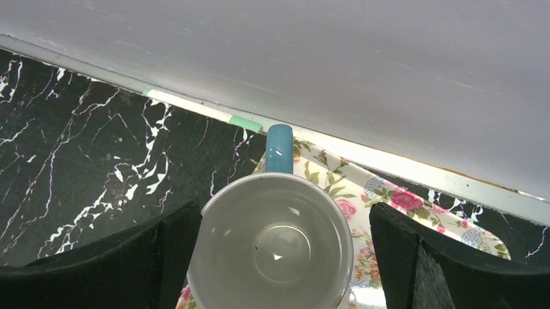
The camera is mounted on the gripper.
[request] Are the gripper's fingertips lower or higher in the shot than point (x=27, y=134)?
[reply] The gripper's fingertips are lower in the shot.
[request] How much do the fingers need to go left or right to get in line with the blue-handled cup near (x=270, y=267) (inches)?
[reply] 0.5 in to the left to line up with the blue-handled cup near (x=270, y=267).
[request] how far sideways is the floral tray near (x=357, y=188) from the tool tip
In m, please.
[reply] Roughly 0.058 m to the right.
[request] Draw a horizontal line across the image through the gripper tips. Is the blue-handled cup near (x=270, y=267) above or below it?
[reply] In the image, the blue-handled cup near (x=270, y=267) is below the gripper tips.
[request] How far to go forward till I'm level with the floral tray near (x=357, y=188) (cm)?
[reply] Looks like 7.3 cm.
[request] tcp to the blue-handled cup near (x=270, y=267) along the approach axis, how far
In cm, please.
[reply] Approx. 1.0 cm.
